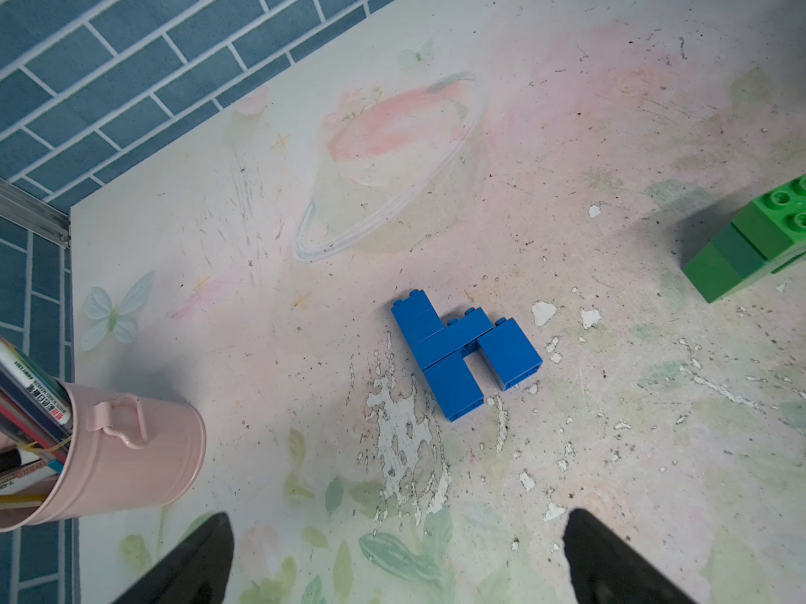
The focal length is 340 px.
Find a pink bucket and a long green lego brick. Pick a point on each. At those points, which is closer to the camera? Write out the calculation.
Pink bucket: pixel (135, 456), depth ≈ 25.9 cm
Long green lego brick: pixel (790, 217), depth ≈ 18.9 cm
Comparison: 18.9 < 25.9
Closer: long green lego brick
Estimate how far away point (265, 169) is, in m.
0.42
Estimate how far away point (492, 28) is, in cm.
39.0
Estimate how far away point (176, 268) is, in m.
0.41
